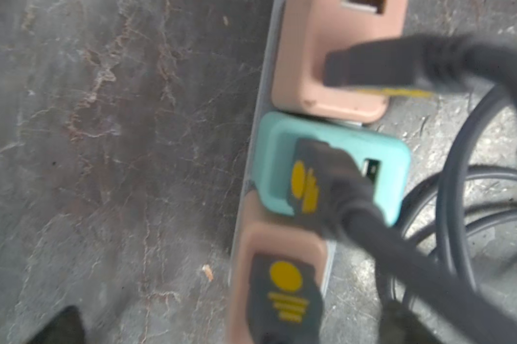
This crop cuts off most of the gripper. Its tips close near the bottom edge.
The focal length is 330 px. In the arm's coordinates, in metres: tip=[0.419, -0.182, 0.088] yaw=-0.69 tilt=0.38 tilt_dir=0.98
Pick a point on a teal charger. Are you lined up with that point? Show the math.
Teal charger: pixel (378, 153)
Spot straight below the gripper: (235, 230)
Error right in the picture ≈ 0.041 m
Error up in the picture ≈ 0.047 m
Picture right, in the arm's axes = (cos(yaw), sin(yaw)) = (cos(-0.69), sin(-0.69)) = (0.771, -0.637)
Picture up, in the arm's axes = (-sin(yaw), cos(yaw)) = (0.637, 0.771)
Move = error right · picture right + error up · picture up = 0.041 · (0.771, -0.637) + 0.047 · (0.637, 0.771) = (0.062, 0.010) m
Target = tip + move = (0.419, -0.182) + (0.062, 0.010) = (0.481, -0.172) m
Distance to move = √(0.062² + 0.010²) = 0.063 m
Lined up (within 0.02 m)? 0.063 ≥ 0.02, so no
